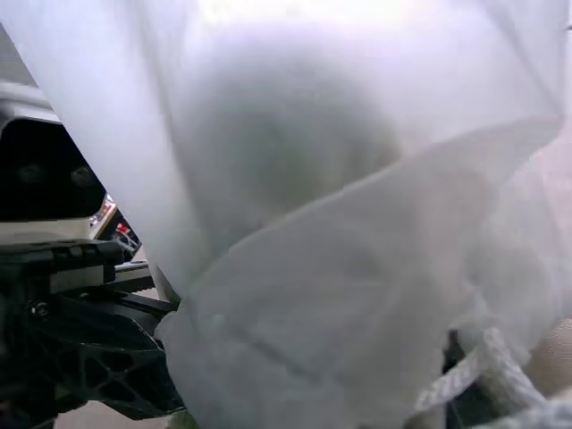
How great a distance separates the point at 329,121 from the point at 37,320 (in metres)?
0.099

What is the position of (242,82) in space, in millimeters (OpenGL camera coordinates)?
(-9, 32, -88)

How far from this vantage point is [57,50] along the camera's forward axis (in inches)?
3.18

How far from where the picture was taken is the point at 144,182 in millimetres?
109

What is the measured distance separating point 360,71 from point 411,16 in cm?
1.9

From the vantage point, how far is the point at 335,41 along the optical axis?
0.103 m

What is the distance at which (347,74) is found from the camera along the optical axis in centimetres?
10.4

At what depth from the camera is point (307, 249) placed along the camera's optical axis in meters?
0.103

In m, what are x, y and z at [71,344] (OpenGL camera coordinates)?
(-0.053, -0.034, -0.090)

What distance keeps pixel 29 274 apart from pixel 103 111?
0.044 metres

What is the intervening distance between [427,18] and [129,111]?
3.48 inches

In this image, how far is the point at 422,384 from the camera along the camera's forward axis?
74mm

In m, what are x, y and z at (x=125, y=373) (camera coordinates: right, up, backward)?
(-0.037, -0.039, -0.084)

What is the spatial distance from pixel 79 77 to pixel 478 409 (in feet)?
0.375

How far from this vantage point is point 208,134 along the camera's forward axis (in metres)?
0.084

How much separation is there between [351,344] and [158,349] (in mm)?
51

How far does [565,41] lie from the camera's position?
122 mm

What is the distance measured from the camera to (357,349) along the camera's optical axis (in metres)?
0.099
